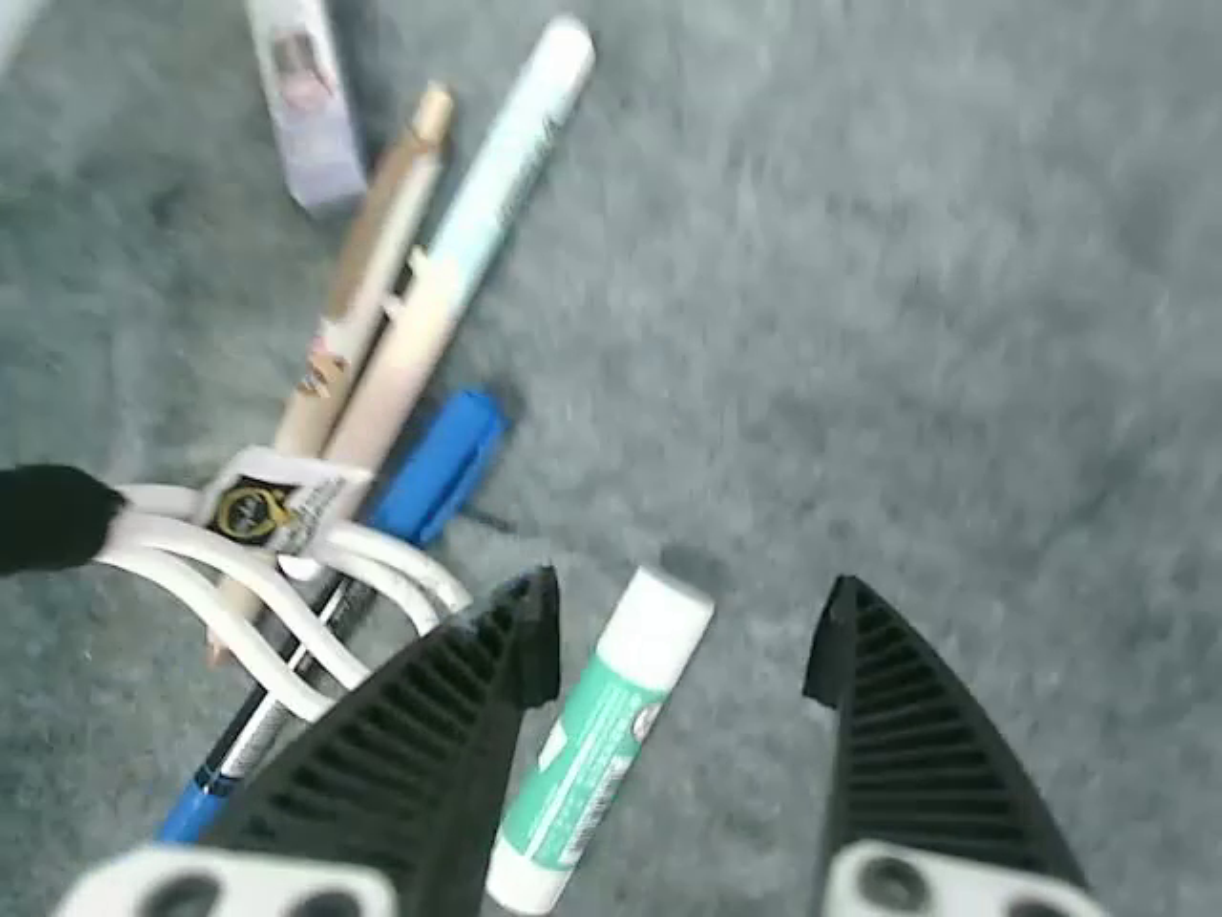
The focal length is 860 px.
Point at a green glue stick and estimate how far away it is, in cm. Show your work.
Position in the image: (583, 755)
Edge pixels: (555, 724), (630, 765)
Span in pixels = √((630 - 555)² + (765 - 724)²) = 85 px
True span ≈ 2.0 cm
Depth = focal length · true span / span in pixels = 860 · 2.0 / 85 = 20.2 cm
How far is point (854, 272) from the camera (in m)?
0.212
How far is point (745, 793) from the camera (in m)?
0.210
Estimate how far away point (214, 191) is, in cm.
22.2
